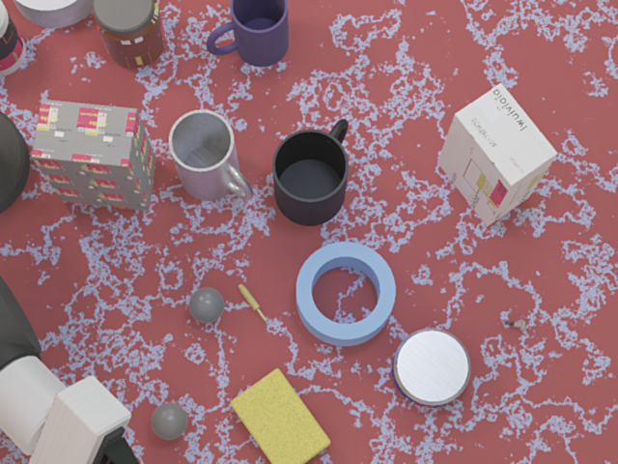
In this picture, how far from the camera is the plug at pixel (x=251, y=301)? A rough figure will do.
around 1.3 m
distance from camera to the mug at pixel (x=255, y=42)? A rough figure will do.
around 1.3 m
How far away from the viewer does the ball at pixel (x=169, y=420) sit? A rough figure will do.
around 1.2 m
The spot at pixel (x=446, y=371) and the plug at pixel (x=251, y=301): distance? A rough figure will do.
around 0.2 m
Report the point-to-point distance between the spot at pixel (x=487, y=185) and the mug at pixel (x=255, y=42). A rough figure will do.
around 0.3 m
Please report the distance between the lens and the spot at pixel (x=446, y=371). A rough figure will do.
around 1.3 m
